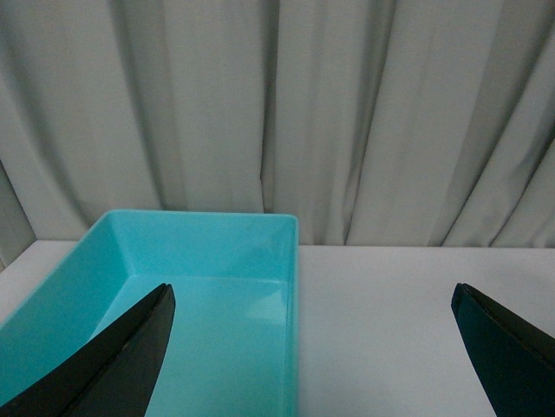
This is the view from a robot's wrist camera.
Question: The point at x=25, y=34 — depth (millimetres)?
Answer: about 385 mm

Question: What's the z-distance of the point at x=107, y=161 from the camera (millimetres)?
Answer: about 459 mm

Question: I want to know how far the point at x=164, y=42 is from the camera. I need it in millimetres.
Answer: about 391 mm

